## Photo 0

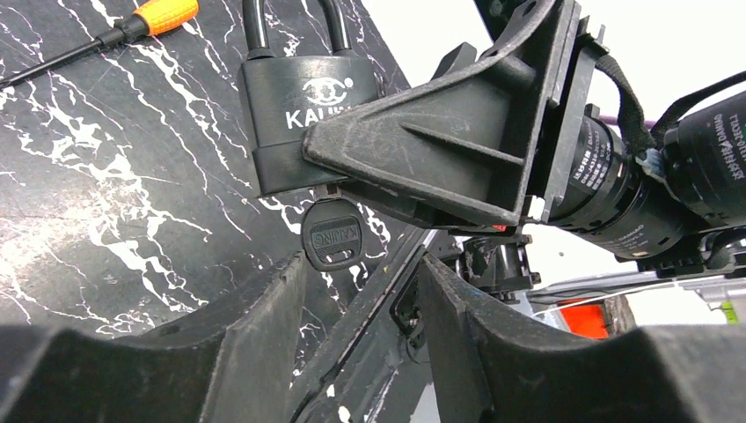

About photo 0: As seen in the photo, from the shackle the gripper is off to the right.
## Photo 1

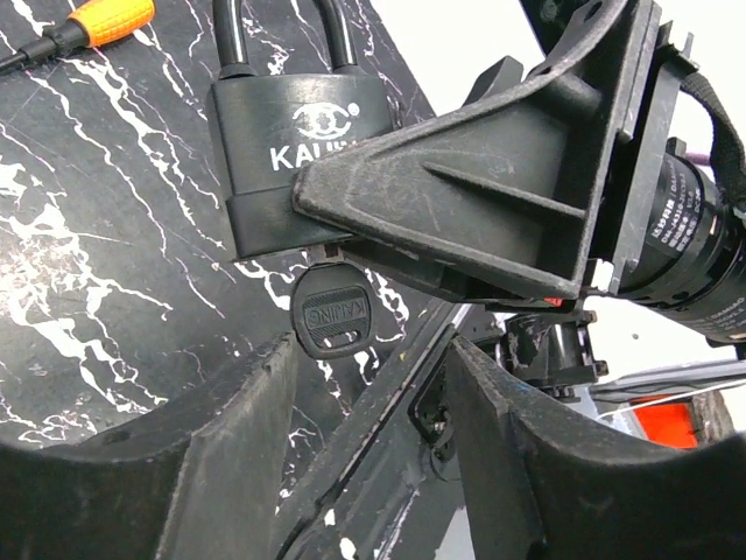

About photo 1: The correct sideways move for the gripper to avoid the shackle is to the right.
